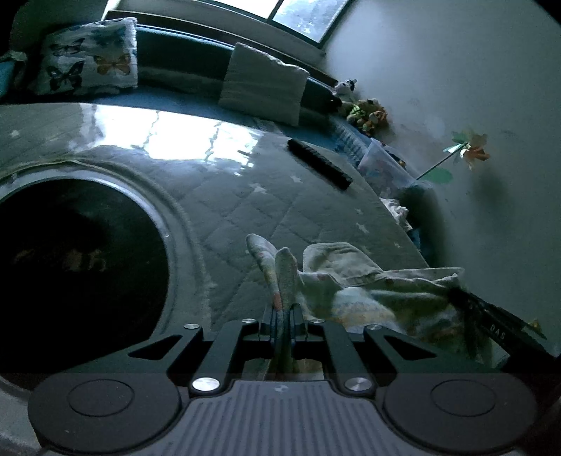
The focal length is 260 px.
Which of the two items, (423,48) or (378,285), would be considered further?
(423,48)

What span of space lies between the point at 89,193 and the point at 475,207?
1591 millimetres

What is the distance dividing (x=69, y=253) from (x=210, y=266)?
0.462 ft

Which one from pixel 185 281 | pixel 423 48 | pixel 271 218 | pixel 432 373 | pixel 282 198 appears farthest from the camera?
pixel 423 48

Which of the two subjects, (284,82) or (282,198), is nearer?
(282,198)

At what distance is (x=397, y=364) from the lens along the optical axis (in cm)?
6.7

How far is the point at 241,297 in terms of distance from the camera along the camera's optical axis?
9.37 inches

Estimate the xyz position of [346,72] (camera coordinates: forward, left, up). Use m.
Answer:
(1.926, -0.563, 1.559)

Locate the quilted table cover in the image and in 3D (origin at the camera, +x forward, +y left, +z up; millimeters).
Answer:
(245,196), at (345, 52, 66)

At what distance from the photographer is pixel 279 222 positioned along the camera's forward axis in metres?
0.341

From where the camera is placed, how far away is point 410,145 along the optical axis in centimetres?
152.3

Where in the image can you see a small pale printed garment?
[351, 281]

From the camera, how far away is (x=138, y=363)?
0.065 meters

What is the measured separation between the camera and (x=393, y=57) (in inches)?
59.53

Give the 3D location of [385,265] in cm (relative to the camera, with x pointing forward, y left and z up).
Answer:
(40.1, -16.4, -3.1)

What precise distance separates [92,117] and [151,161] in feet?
0.545

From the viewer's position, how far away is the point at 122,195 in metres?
0.246

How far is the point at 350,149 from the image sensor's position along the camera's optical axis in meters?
1.714

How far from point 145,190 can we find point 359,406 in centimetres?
29.6
